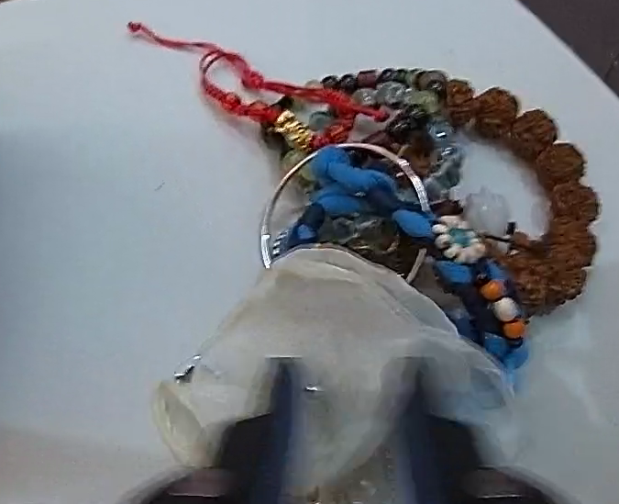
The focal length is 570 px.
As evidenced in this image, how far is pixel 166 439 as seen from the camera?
0.134m

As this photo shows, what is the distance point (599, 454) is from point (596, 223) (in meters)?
0.091

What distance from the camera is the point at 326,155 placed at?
0.503 feet

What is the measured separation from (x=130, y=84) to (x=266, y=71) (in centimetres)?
5.3

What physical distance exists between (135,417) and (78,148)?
0.311 ft

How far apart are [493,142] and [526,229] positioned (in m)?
0.041

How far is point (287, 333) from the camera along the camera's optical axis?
0.128 meters

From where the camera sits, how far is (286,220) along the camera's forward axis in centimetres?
17.6

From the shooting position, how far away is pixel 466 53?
240mm

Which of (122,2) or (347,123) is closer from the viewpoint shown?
(347,123)

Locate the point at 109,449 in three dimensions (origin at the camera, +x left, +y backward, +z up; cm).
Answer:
(5.1, -13.0, -5.0)

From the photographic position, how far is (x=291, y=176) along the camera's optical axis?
0.179 m

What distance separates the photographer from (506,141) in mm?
207

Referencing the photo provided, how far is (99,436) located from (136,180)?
8.3 cm

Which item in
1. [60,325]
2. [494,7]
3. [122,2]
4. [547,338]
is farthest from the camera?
[494,7]

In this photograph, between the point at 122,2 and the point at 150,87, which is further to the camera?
the point at 122,2

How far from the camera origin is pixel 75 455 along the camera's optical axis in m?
0.127

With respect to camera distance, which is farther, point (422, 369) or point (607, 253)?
point (607, 253)

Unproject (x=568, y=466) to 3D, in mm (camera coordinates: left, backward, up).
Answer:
(-74, -143, -63)

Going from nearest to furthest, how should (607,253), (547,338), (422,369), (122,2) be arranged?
(422,369)
(547,338)
(607,253)
(122,2)

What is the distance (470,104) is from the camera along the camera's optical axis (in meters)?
0.200

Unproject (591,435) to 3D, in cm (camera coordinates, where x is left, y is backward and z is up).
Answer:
(-8.4, -14.9, -5.7)

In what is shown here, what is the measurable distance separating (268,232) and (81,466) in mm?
87
